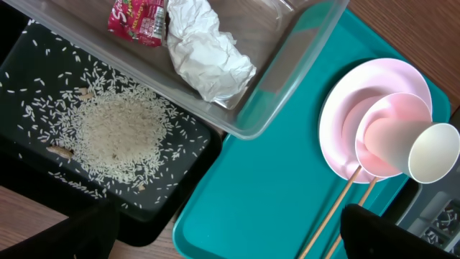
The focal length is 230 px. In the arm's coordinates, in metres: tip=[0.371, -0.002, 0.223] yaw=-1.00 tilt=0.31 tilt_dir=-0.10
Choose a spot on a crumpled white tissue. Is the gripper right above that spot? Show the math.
Crumpled white tissue: pixel (205, 50)
Spot straight below the gripper: (197, 119)
Error right in the picture: about 0.007 m
Error up in the picture: about 0.082 m
Picture right, in the arm's axes = (cos(yaw), sin(yaw)) = (cos(-1.00), sin(-1.00)) = (0.540, -0.841)
Picture up, in the arm's axes = (-sin(yaw), cos(yaw)) = (0.841, 0.540)
Move = error right * picture right + error up * picture up = 0.007 * (0.540, -0.841) + 0.082 * (0.841, 0.540) = (0.073, 0.038) m
Target = tip + move = (0.371, -0.002) + (0.073, 0.038) = (0.444, 0.036) m
Length of the move = sqrt(0.073^2 + 0.038^2) = 0.082 m
Lined up (within 0.02 m)? 0.082 >= 0.02, so no
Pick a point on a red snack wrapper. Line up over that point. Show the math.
Red snack wrapper: pixel (137, 18)
Spot straight below the gripper: (197, 119)
Error right in the picture: about -0.065 m
Error up in the picture: about 0.119 m
Picture right, in the arm's axes = (cos(yaw), sin(yaw)) = (cos(-1.00), sin(-1.00)) = (0.540, -0.841)
Picture up, in the arm's axes = (-sin(yaw), cos(yaw)) = (0.841, 0.540)
Move = error right * picture right + error up * picture up = -0.065 * (0.540, -0.841) + 0.119 * (0.841, 0.540) = (0.065, 0.119) m
Target = tip + move = (0.371, -0.002) + (0.065, 0.119) = (0.436, 0.117) m
Length of the move = sqrt(0.065^2 + 0.119^2) = 0.136 m
Lined up already (within 0.02 m)? 0.136 >= 0.02, so no
